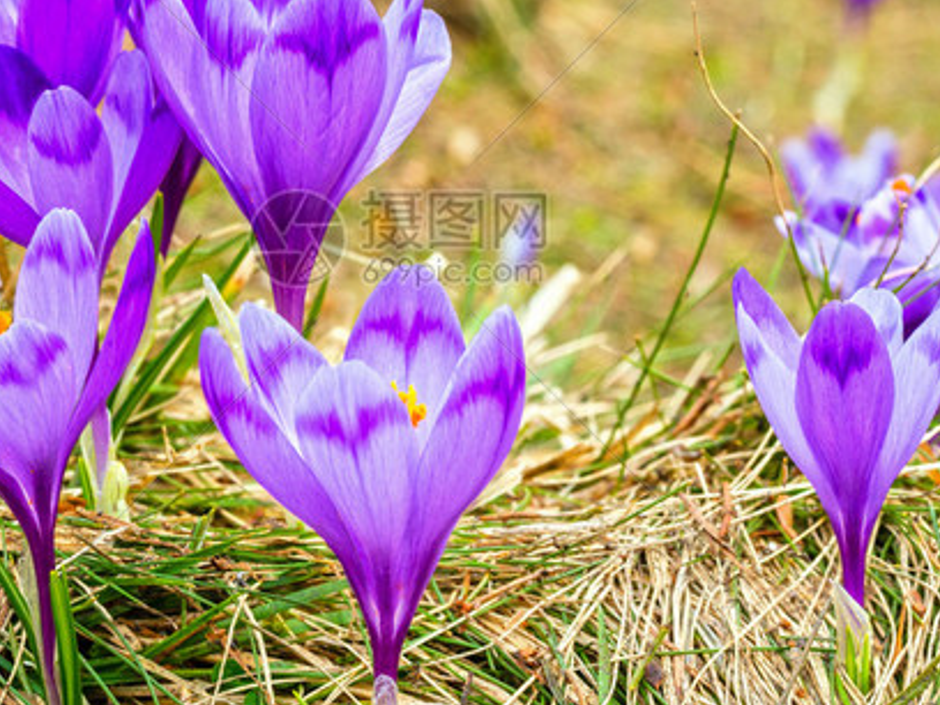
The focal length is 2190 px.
more distant of the flower stem at (853, 639) / the crocus petal at (367, 494) - The flower stem.
nearer the camera, the spot at pixel (653, 618) or the spot at pixel (413, 565) - The spot at pixel (413, 565).
the spot at pixel (231, 51) camera distance - 364 mm.
measured depth of the spot at pixel (206, 459) - 471 mm.
